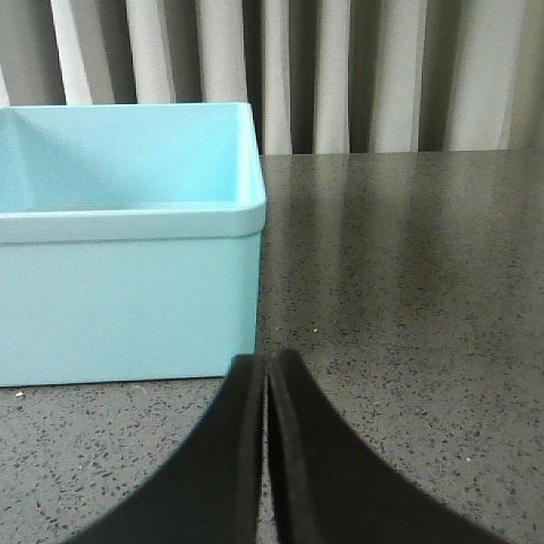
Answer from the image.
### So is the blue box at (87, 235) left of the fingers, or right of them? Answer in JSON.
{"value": "left"}

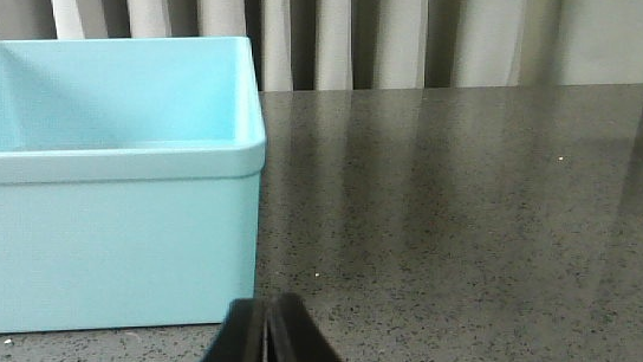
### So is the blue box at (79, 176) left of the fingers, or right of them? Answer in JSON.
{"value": "left"}

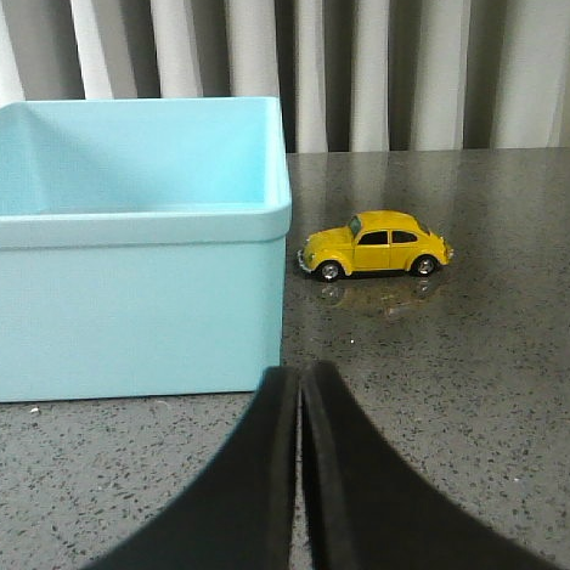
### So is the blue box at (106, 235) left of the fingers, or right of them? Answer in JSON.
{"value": "left"}

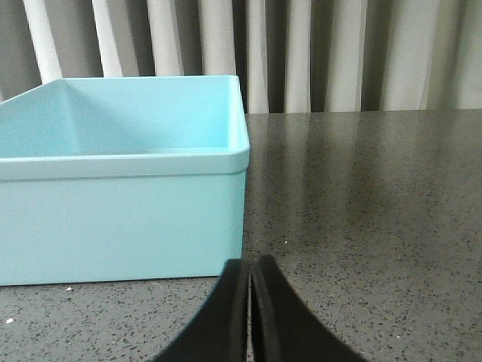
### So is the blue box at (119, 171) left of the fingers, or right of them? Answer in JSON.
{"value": "left"}

